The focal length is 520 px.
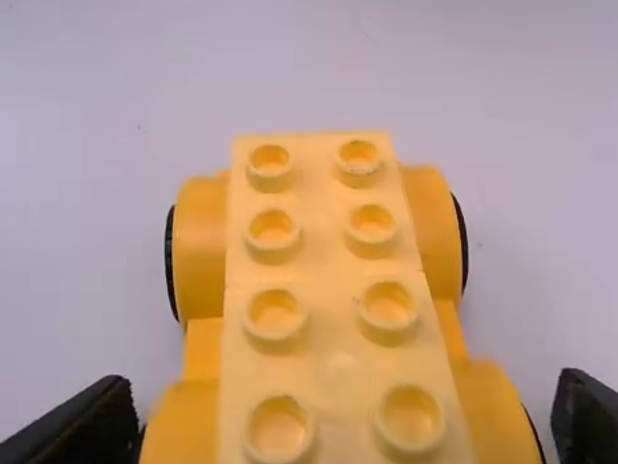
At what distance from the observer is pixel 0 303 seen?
12.8cm

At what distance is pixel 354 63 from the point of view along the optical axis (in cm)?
19.3

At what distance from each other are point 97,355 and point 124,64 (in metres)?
0.121

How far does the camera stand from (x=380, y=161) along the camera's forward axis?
9.5 cm

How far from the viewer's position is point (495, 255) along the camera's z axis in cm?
13.3

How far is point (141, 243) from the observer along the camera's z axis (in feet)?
0.456

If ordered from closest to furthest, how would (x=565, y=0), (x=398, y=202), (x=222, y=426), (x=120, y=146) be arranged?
(x=222, y=426), (x=398, y=202), (x=120, y=146), (x=565, y=0)

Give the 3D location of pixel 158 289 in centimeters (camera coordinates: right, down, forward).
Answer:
(-3.6, 1.4, 12.9)

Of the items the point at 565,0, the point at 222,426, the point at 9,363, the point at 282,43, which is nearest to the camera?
the point at 222,426

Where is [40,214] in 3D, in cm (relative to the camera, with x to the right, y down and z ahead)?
(-7.4, -0.5, 14.7)

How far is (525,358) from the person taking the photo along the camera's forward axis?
11.4cm

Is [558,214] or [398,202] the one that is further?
[558,214]

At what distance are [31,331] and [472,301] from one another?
103 millimetres

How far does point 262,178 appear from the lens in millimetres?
93

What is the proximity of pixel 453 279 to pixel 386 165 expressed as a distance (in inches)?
0.99

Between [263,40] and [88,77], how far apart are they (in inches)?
2.63

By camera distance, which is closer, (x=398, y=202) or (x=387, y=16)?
(x=398, y=202)

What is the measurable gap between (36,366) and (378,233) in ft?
0.270

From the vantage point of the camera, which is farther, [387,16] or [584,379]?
[387,16]

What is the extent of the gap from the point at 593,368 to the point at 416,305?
0.206 ft

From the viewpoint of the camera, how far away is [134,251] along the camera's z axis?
137 mm

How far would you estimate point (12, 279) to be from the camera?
133mm

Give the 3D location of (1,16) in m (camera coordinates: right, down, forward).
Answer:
(-0.130, -0.091, 0.222)
